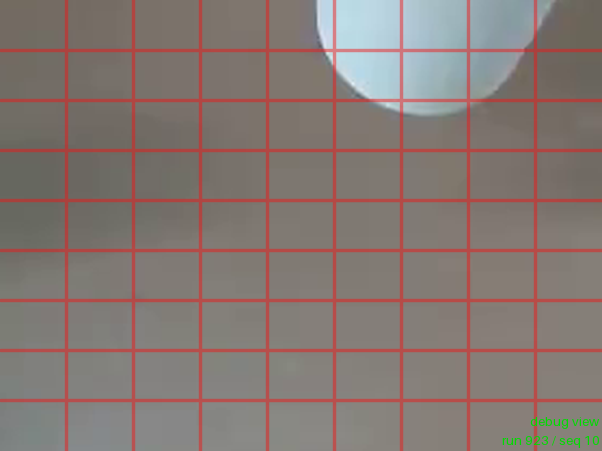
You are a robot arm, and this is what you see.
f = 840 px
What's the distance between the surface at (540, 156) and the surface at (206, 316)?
0.189 m
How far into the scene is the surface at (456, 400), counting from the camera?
0.413 m
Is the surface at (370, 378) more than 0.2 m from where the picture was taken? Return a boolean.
true
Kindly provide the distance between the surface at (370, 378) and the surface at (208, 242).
0.107 m
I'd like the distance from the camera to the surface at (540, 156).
0.423 m
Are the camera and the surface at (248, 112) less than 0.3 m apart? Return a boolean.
false
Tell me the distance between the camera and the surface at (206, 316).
0.436 m
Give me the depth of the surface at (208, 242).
0.441 m
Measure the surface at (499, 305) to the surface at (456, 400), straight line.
0.051 m
